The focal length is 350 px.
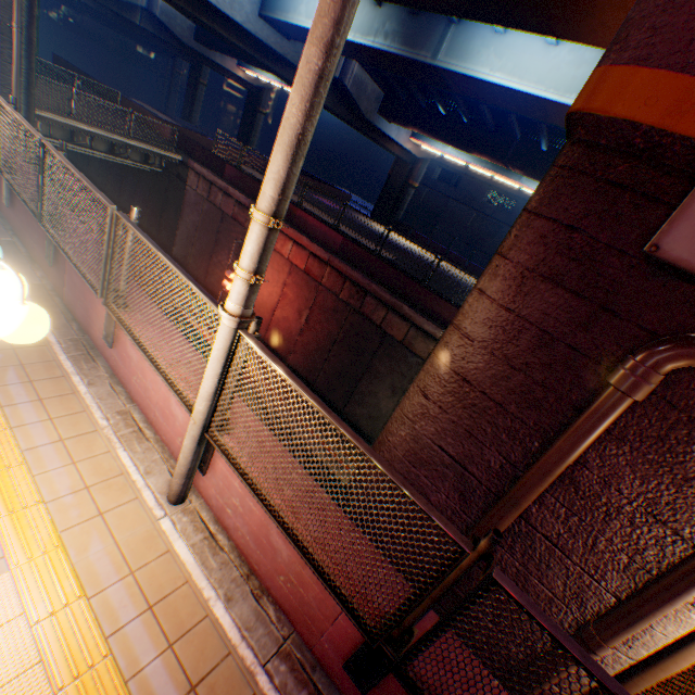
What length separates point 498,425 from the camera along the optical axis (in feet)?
11.1

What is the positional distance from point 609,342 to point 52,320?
6.92 m

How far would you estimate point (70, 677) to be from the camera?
2424mm

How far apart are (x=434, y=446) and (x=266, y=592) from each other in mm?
2194

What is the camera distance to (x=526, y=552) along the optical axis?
11.1 feet

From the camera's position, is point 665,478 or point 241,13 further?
point 241,13

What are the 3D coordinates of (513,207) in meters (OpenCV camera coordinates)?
(19.12, -16.11, 40.12)

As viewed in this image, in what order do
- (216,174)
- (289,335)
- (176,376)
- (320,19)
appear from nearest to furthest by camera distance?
1. (320,19)
2. (176,376)
3. (289,335)
4. (216,174)

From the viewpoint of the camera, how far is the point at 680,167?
2.43m

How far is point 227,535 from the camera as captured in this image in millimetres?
3625

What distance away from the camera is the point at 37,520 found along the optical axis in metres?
3.09

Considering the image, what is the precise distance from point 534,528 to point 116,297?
17.3 feet

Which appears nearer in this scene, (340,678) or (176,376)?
(340,678)

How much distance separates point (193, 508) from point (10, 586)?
142 cm

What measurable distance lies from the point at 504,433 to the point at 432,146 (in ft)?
104

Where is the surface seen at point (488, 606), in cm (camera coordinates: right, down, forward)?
(148, 273, 367)

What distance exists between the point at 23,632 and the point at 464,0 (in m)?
12.4

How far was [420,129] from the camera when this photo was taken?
79.6 feet

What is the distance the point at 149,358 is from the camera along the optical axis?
376 centimetres

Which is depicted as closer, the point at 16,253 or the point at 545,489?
the point at 545,489

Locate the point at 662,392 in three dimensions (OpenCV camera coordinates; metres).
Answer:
(2.40, 0.34, 2.64)

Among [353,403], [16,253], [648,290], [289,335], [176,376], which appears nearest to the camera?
[648,290]

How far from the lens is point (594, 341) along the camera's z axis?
9.34 ft
